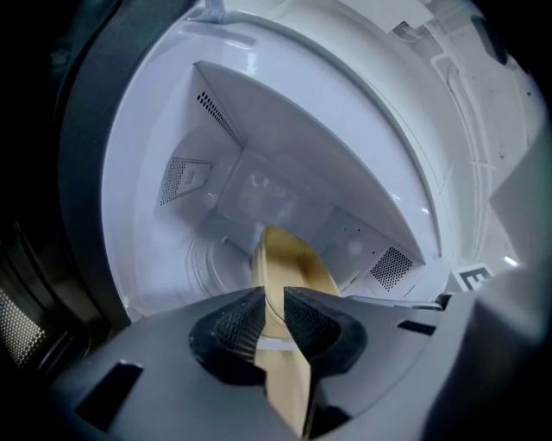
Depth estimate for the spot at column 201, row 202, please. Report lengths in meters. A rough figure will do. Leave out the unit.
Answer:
0.25
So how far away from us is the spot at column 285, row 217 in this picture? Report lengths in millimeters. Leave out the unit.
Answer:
361
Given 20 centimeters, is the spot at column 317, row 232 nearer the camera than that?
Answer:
nope
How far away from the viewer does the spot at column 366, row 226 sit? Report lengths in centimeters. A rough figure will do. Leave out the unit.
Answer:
25
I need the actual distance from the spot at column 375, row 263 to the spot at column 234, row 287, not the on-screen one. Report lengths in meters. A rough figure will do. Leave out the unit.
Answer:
0.24
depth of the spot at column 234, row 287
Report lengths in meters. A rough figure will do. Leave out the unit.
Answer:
0.17
